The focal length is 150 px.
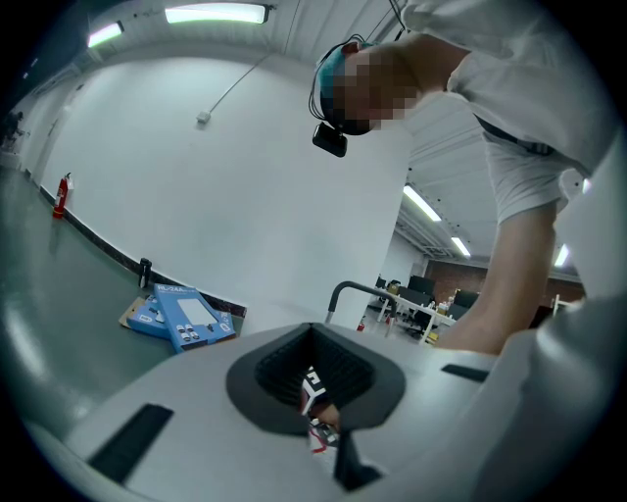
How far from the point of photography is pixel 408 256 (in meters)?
4.409

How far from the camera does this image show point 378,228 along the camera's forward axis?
1.260m

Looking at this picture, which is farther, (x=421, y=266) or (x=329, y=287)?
(x=421, y=266)

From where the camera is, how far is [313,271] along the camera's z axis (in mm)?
1098

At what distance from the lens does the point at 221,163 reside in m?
0.829

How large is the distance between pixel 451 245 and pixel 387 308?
9.047 ft

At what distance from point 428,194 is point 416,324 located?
3237mm

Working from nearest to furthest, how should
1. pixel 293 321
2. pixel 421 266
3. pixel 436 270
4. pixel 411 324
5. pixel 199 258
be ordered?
pixel 199 258, pixel 293 321, pixel 411 324, pixel 436 270, pixel 421 266

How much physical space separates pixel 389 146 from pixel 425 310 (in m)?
2.594

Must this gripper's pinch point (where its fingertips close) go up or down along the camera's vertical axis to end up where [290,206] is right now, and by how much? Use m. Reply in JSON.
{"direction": "up", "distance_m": 0.366}

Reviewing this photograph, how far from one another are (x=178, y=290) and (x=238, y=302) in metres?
0.399

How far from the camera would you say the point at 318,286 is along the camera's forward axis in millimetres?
1124

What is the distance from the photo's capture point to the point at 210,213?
84.3 centimetres

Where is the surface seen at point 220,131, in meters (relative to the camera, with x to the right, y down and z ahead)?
(-0.663, -0.861, 0.792)

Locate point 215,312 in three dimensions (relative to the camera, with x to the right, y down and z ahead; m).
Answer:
(-0.542, 0.340, 0.699)

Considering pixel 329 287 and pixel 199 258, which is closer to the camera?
pixel 199 258

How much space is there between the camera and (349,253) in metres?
1.182

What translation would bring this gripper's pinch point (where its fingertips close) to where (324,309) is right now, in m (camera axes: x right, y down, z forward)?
(0.089, 0.424, 1.047)

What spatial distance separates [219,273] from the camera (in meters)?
0.895

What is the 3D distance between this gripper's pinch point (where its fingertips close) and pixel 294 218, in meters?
0.964

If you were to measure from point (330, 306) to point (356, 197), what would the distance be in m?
0.886

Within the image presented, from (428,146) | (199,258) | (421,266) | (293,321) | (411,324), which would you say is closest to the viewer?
(199,258)

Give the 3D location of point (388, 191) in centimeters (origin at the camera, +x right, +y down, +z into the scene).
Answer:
(72.2, -56.7, 126.8)

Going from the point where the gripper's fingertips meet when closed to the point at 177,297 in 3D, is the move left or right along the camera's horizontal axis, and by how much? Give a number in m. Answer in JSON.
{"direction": "left", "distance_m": 0.752}

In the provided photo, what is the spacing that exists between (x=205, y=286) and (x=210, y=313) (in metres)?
0.287

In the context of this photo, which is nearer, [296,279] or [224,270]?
[224,270]

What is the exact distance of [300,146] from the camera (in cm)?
98.1
